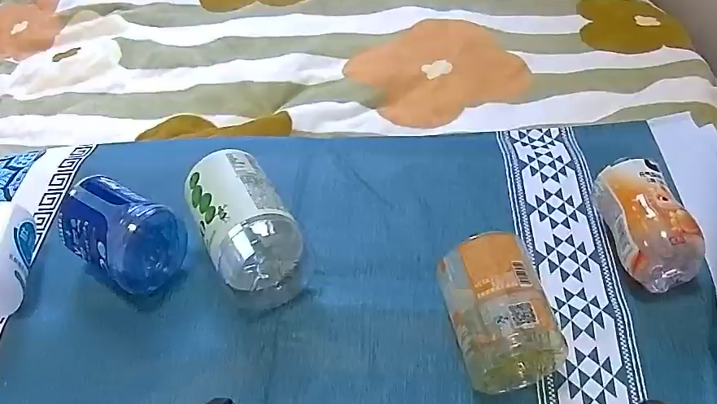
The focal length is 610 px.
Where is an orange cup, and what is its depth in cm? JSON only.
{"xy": [649, 223], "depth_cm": 39.1}
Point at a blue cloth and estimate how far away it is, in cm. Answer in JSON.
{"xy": [360, 380], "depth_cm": 37.3}
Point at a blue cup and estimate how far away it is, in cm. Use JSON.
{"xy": [124, 234], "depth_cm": 37.2}
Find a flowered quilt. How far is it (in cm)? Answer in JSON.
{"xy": [262, 30], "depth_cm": 99.6}
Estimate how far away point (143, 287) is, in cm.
39.7
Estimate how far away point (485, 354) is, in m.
0.337
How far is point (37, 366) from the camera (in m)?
0.368
